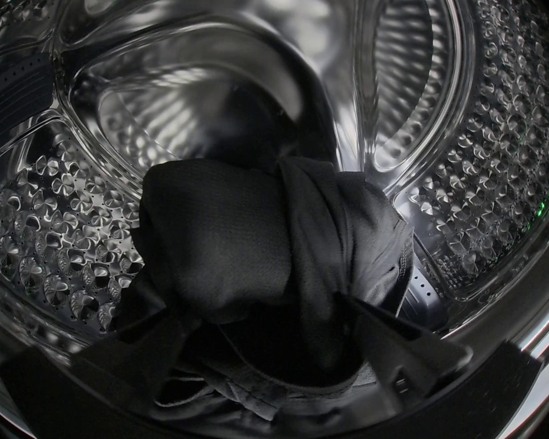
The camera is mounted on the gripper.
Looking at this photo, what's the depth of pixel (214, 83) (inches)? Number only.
4.6
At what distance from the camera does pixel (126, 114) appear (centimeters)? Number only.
12.3
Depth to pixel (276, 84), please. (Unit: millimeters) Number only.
115
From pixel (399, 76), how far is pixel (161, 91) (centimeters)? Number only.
23.4
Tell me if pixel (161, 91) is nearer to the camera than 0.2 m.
yes
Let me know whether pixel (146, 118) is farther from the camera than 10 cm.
yes
